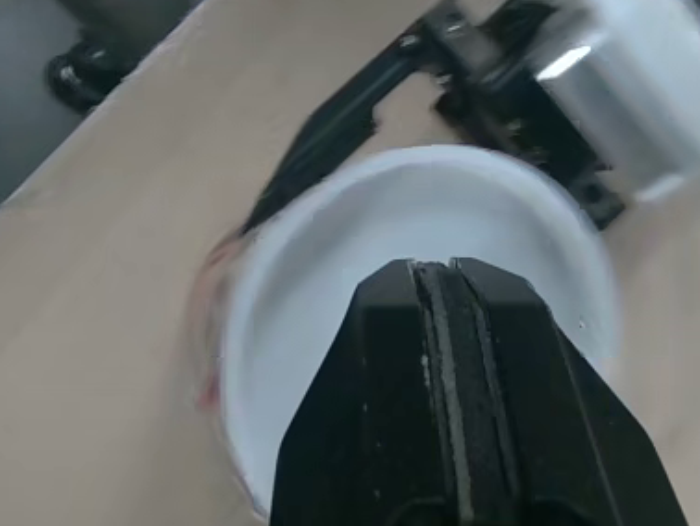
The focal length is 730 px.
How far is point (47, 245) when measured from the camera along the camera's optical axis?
24.6 cm

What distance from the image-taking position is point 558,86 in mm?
148

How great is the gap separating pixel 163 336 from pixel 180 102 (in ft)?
0.270

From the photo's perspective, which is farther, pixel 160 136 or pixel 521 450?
pixel 160 136

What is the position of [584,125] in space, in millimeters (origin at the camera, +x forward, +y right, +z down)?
(155, 51, -30)

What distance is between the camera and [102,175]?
0.250 meters

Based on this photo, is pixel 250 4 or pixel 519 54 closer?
pixel 519 54

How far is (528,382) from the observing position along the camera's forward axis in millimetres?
67

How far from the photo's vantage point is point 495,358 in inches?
2.72

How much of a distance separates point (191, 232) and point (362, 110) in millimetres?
108

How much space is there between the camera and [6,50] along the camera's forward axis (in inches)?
34.85

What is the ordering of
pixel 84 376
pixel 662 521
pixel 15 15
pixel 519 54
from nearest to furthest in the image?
pixel 662 521 < pixel 519 54 < pixel 84 376 < pixel 15 15

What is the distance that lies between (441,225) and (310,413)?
0.060m

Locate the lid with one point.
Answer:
(317, 321)

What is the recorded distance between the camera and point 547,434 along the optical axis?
0.062 metres

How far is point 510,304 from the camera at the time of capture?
76 mm

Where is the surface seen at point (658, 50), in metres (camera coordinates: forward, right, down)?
(0.136, 0.060, -0.041)
